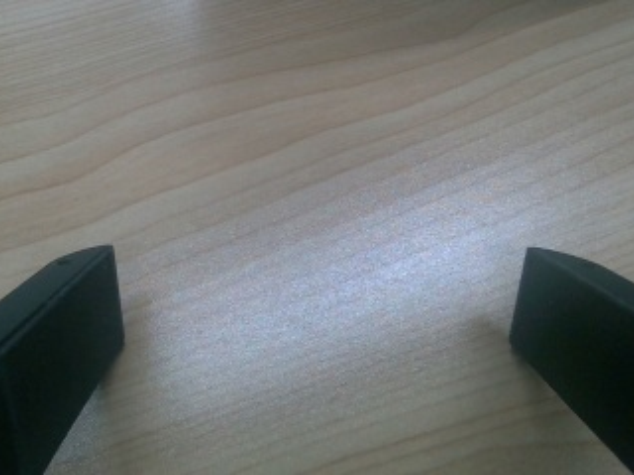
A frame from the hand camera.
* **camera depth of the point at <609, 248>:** 146 millimetres
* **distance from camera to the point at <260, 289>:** 130 millimetres
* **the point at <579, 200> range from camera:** 155 millimetres
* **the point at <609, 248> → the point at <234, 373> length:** 124 millimetres
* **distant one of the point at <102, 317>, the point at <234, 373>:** the point at <234, 373>
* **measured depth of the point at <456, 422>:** 116 millimetres
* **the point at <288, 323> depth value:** 126 millimetres
